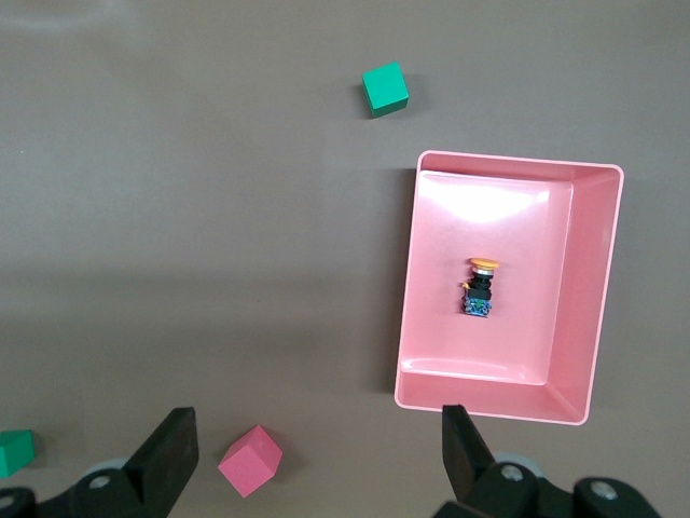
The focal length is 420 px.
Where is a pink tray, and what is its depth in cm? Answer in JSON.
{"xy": [540, 216], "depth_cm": 58.5}
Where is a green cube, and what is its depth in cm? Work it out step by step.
Position in the image: (384, 81)
Edges: (379, 68), (393, 111)
Size in the image = sqrt((393 - 379)^2 + (111 - 68)^2) = 45 px
Physical size: about 5.7 cm
Distance = focal length * physical size / size in the image = 420 * 5.7 / 45 = 53.2 cm
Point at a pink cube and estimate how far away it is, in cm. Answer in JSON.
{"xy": [250, 463], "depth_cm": 58.9}
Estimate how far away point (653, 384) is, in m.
0.600
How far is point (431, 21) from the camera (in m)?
0.568
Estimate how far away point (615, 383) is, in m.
0.604
